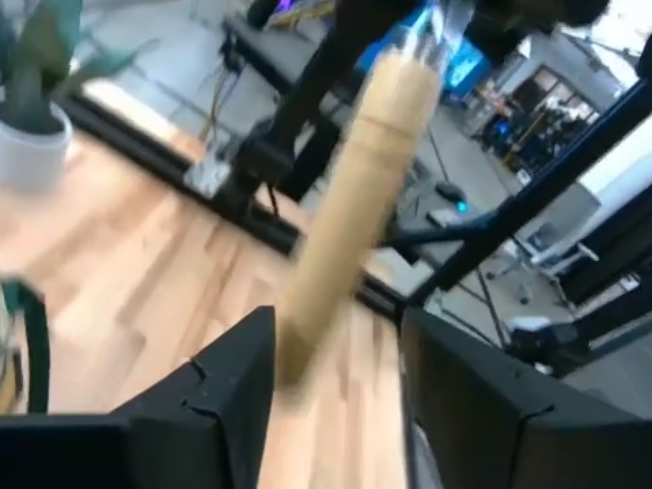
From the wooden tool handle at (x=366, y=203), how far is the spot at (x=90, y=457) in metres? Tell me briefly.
0.084 m
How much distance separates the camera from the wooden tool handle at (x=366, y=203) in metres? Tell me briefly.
The camera is 0.108 m from the wooden tool handle at (x=366, y=203).
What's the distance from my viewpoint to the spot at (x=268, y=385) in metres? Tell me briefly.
Around 0.092 m.
